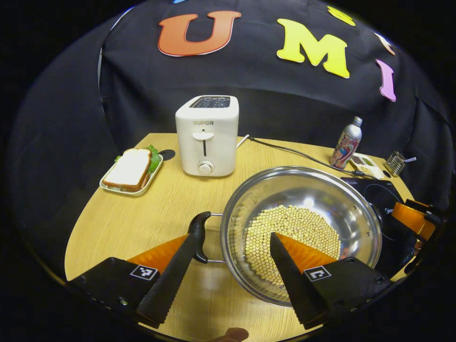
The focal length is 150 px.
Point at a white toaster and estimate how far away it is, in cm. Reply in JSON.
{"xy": [207, 115], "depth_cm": 24.3}
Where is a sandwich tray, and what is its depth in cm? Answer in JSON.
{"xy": [136, 194], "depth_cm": 25.3}
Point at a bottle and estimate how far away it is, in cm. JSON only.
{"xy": [349, 140], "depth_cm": 34.3}
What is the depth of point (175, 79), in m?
0.431
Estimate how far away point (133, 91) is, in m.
0.420
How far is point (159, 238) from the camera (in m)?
0.205
